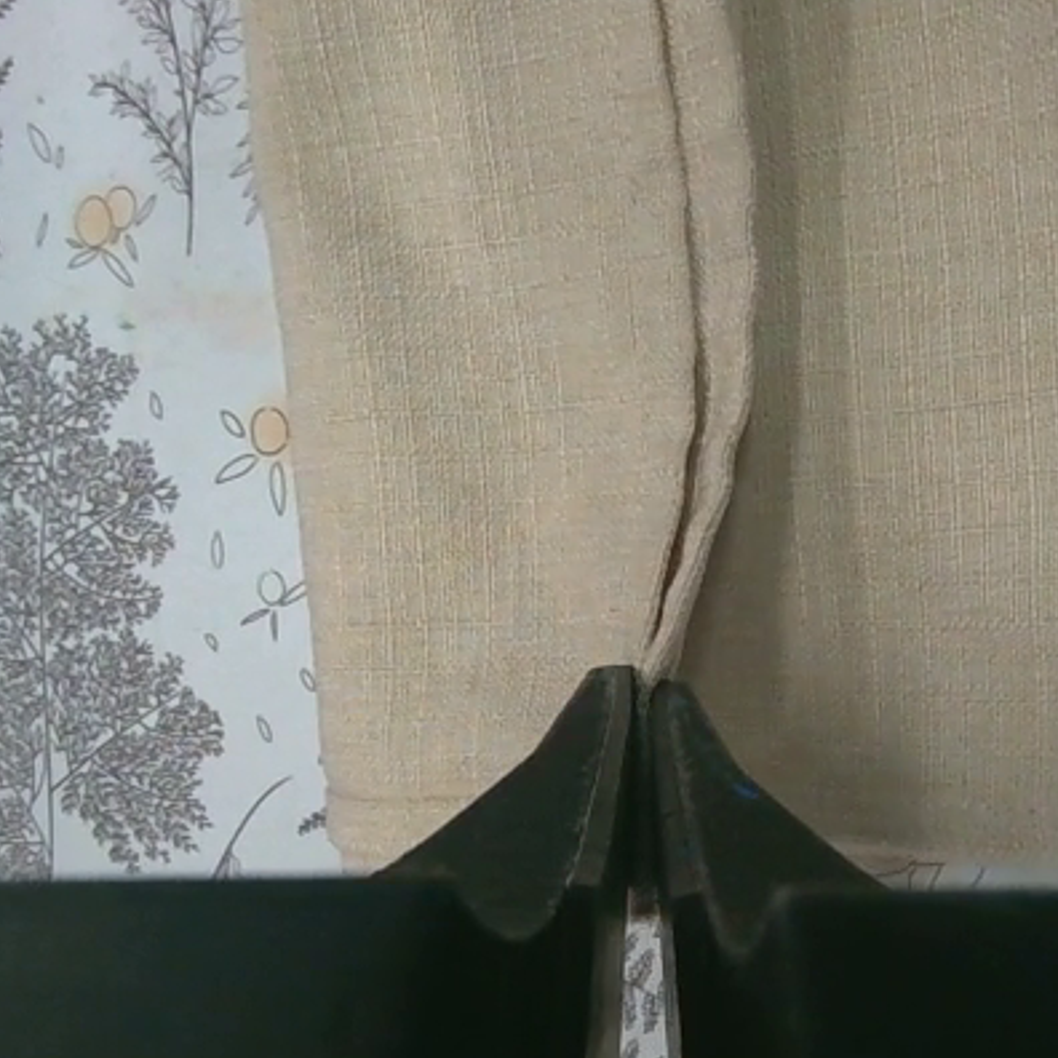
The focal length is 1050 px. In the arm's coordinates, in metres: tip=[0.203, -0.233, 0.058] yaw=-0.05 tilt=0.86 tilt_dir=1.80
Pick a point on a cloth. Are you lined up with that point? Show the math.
Cloth: pixel (901, 201)
Spot straight below the gripper: (693, 671)
Error right in the picture ≈ 0.031 m
Error up in the picture ≈ 0.075 m
Picture right, in the arm's axes = (cos(yaw), sin(yaw)) = (cos(-0.05), sin(-0.05)) = (0.999, -0.050)
Picture up, in the arm's axes = (-sin(yaw), cos(yaw)) = (0.050, 0.999)
Move = error right × picture right + error up × picture up = 0.031 × (0.999, -0.050) + 0.075 × (0.050, 0.999) = (0.035, 0.073) m
New position = tip + move = (0.203, -0.233) + (0.035, 0.073) = (0.238, -0.160) m
Length of the move = √(0.035² + 0.073²) = 0.081 m
Lined up (within 0.02 m)? 0.081 ≥ 0.02, so no
